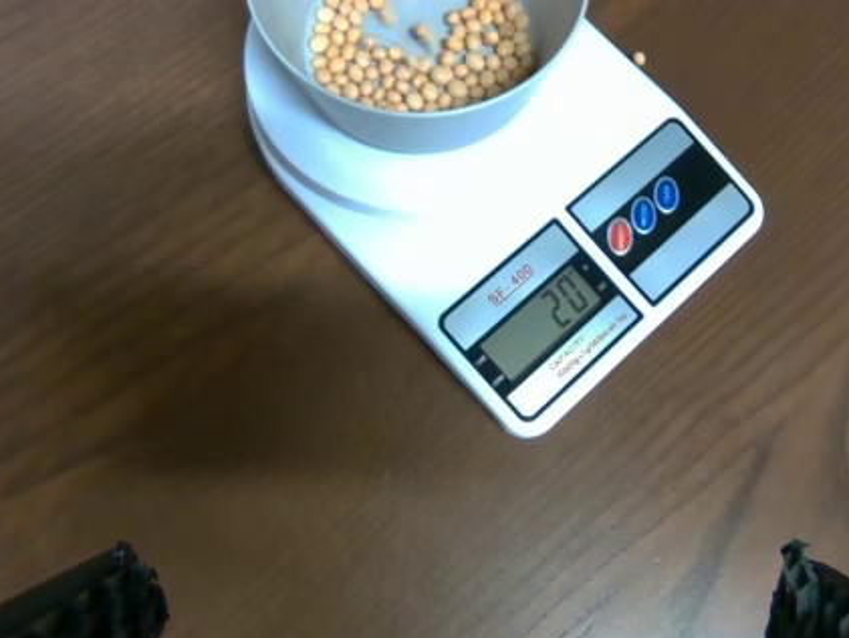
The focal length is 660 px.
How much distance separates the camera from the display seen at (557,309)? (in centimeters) 26.8 cm or so.
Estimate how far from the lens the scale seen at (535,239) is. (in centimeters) 27.1 cm.
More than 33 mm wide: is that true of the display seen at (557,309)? no
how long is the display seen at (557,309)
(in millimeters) Roughly 50 mm.
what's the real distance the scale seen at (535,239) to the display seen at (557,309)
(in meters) About 0.031 m apart.
